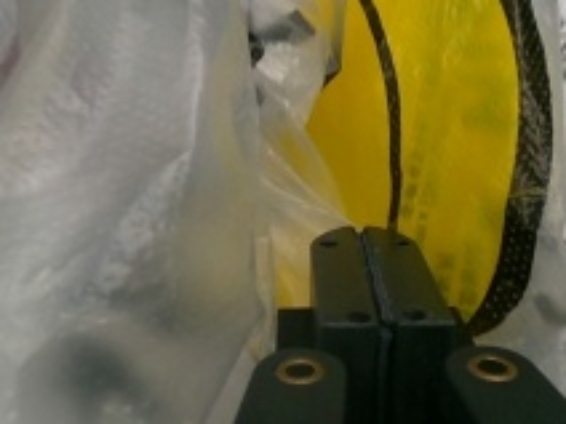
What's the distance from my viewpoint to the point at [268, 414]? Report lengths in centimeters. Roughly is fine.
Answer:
Somewhere near 6 cm.
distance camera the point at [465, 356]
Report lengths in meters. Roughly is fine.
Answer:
0.07 m or so.
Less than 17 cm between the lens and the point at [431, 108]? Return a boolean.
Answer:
true
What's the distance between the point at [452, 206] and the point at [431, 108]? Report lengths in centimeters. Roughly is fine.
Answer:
Estimated: 3 cm.
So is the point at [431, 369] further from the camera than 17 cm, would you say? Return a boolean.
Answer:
false
